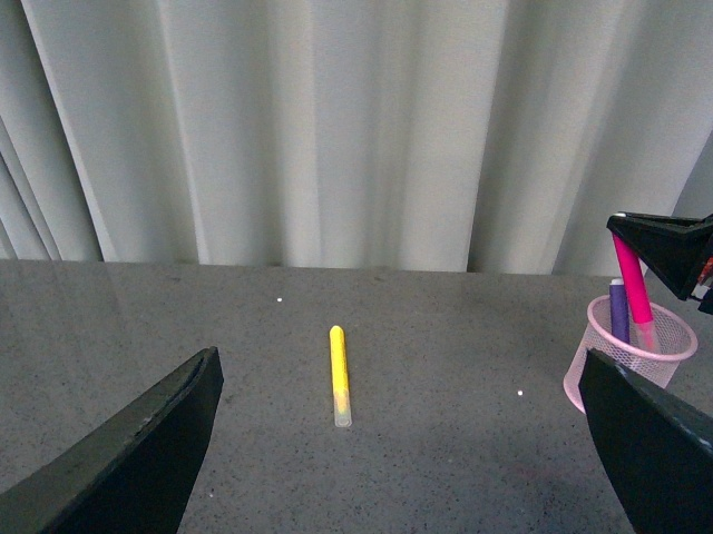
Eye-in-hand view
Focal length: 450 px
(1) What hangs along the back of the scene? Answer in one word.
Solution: Curtain
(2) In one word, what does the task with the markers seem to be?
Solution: Tidying
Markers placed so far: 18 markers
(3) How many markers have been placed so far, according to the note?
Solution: 18 markers
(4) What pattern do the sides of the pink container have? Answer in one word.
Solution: Mesh
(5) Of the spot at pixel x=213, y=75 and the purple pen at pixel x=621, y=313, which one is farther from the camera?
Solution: My answer is the spot at pixel x=213, y=75.
